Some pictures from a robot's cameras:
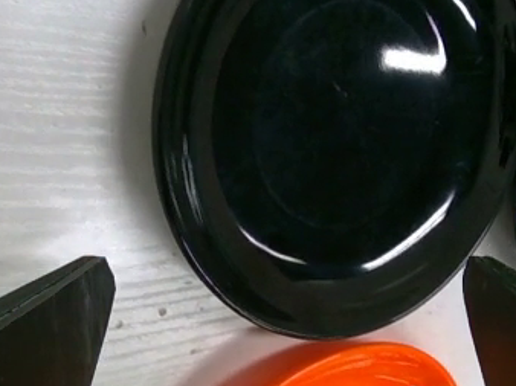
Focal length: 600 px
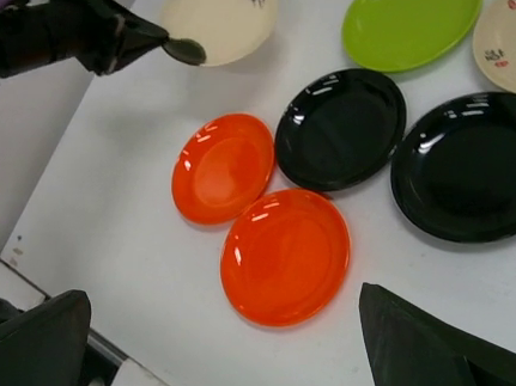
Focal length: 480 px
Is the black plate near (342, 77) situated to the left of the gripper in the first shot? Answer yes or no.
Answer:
no
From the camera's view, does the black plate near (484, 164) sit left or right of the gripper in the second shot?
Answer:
right
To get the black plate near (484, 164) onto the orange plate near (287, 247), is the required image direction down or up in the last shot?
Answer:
down
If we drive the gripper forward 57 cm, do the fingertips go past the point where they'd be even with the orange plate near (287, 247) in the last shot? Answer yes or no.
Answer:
yes
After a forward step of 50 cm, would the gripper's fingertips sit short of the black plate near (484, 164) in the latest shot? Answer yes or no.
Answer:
no
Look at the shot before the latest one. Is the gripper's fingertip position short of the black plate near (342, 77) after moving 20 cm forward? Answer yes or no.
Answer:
no
